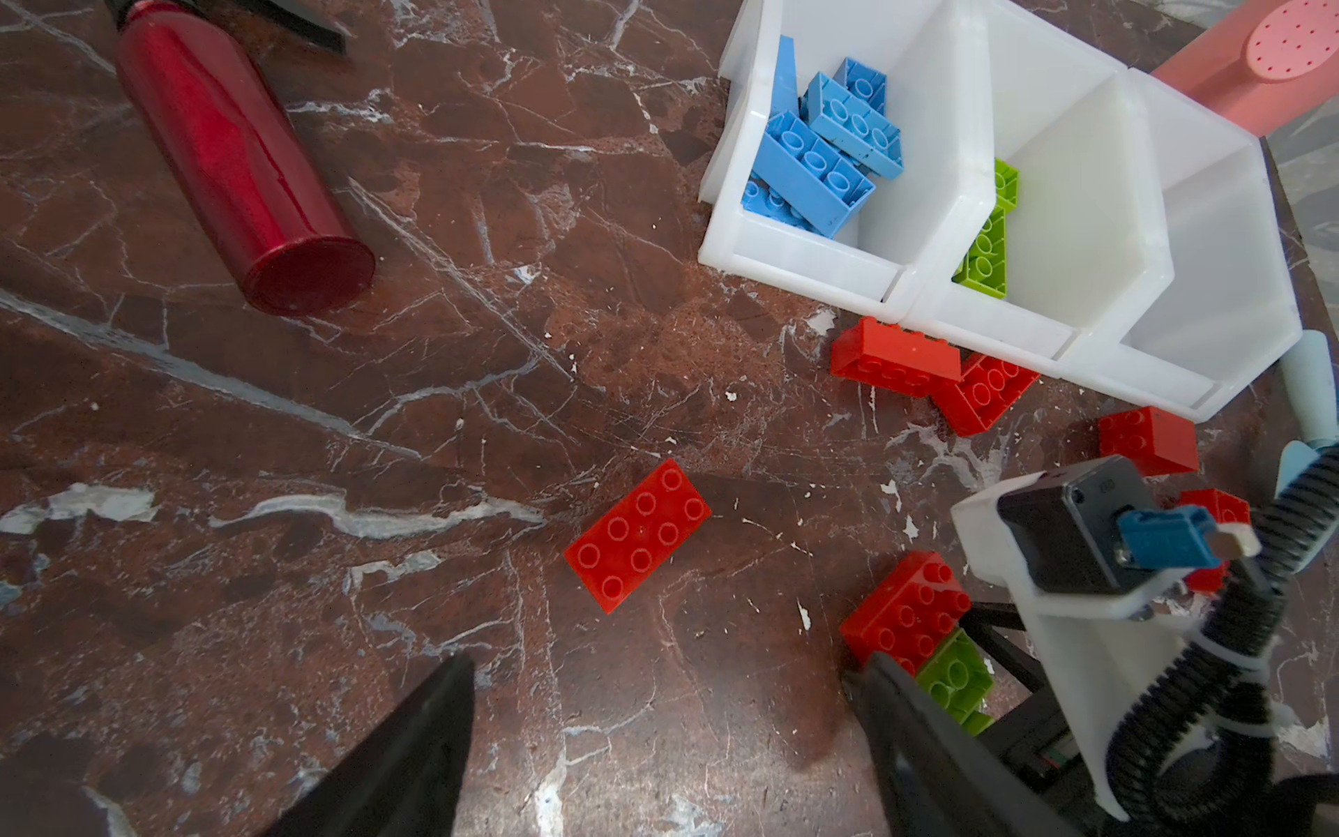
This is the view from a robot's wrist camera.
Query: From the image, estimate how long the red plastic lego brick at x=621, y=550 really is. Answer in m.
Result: 0.062 metres
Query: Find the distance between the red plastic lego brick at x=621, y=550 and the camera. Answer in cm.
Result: 20.6 centimetres
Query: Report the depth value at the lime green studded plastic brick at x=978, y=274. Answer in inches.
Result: 11.7 inches
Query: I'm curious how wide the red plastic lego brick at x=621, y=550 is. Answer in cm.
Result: 3.1 centimetres
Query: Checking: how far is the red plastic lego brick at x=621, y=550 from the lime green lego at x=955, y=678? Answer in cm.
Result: 19.3 centimetres
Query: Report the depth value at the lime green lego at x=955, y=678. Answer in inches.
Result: 9.8 inches
